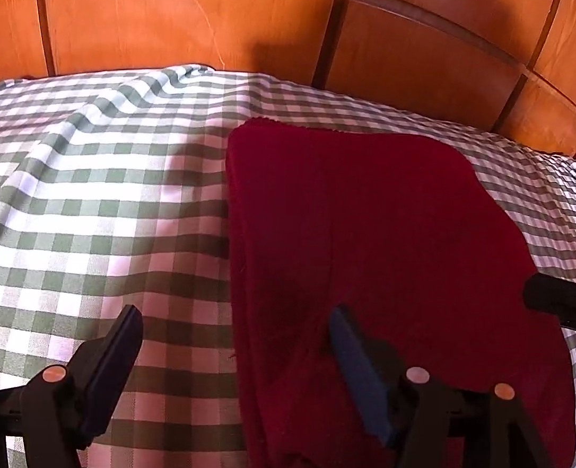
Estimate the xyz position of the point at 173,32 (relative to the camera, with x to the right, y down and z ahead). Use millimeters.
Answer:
(-146, -280, 366)

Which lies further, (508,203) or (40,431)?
(508,203)

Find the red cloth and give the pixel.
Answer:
(382, 255)

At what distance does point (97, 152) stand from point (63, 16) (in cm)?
28.3

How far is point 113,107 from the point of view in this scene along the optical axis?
0.280 metres

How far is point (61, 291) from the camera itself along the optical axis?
170 millimetres

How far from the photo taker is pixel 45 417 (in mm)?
48

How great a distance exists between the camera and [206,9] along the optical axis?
35.2 centimetres

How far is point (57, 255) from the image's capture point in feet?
0.596

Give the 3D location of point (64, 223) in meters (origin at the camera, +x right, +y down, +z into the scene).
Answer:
(-0.159, -0.008, 0.195)

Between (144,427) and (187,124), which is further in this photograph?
(187,124)

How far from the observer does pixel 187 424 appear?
0.469ft

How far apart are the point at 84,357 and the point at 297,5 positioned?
1.506 feet

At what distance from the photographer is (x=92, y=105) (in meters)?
0.260

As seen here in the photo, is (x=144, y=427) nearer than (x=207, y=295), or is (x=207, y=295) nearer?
(x=144, y=427)

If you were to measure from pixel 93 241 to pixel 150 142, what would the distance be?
0.108 metres

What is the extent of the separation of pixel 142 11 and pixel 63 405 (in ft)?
1.506

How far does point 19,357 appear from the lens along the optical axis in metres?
0.135

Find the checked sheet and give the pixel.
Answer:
[48,218]
